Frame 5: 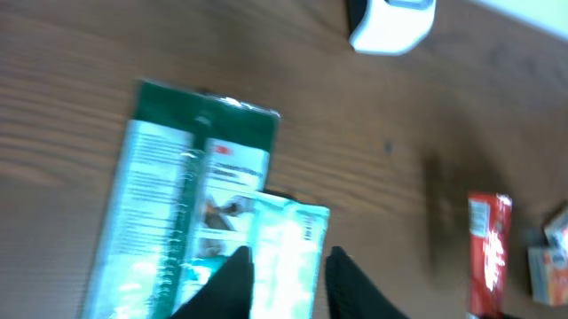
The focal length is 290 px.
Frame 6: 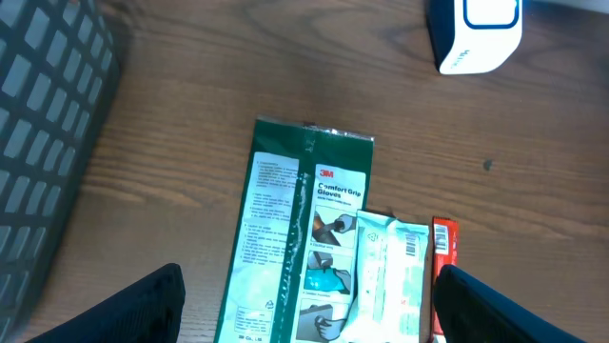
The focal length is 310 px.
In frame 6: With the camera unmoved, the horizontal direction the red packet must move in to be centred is left.
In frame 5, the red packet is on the right.
